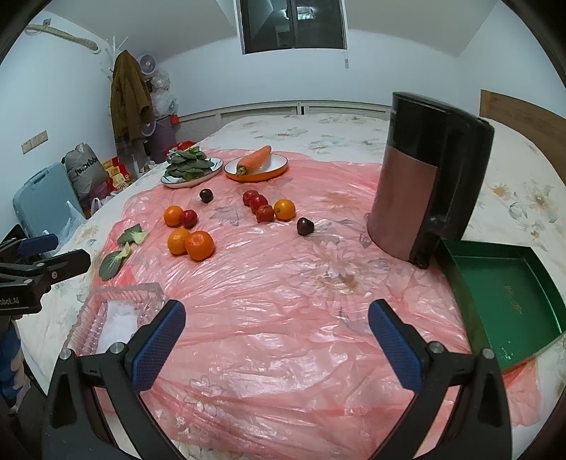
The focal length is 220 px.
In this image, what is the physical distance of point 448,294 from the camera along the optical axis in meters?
0.213

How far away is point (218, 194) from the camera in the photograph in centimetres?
46.6

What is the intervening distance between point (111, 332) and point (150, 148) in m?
2.149

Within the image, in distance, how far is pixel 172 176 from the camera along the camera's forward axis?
0.533 m

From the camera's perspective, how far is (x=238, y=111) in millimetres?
1839

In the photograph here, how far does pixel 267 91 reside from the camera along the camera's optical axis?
1.670 meters

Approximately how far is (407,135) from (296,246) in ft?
0.715

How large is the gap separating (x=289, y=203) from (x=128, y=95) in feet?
5.974

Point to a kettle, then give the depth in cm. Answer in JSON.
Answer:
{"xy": [425, 184], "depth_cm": 22.4}

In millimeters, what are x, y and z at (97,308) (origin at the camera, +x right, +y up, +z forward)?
(-278, -109, 239)

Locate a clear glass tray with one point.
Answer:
[116,318]

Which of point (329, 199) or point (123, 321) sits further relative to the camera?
point (329, 199)

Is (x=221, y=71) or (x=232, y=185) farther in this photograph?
(x=221, y=71)

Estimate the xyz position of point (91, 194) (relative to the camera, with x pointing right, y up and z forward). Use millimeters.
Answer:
(-1329, 307, 1121)

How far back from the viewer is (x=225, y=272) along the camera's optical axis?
279mm

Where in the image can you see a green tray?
(502, 301)

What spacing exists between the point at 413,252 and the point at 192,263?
329mm

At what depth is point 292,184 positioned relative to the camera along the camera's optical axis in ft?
1.565

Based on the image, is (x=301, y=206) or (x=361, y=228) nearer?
(x=361, y=228)

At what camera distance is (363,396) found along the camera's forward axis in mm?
138
